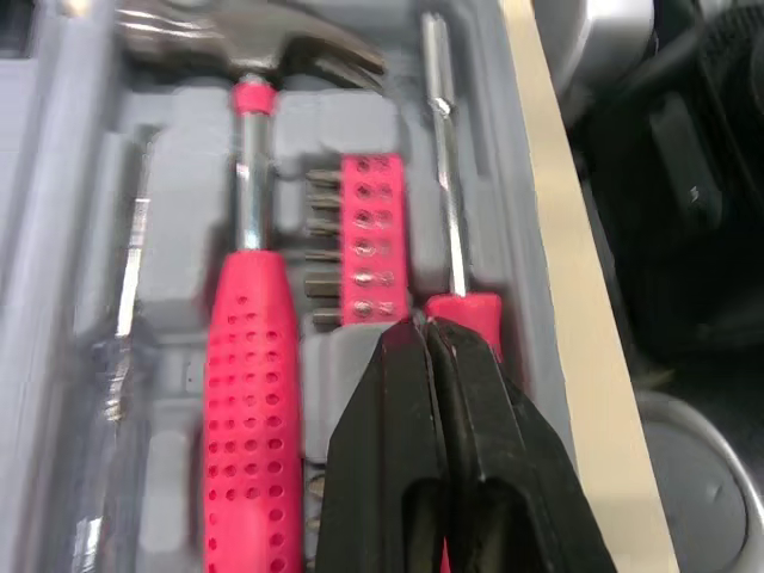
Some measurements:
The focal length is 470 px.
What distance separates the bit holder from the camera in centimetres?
11.8
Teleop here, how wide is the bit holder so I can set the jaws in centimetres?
1.7
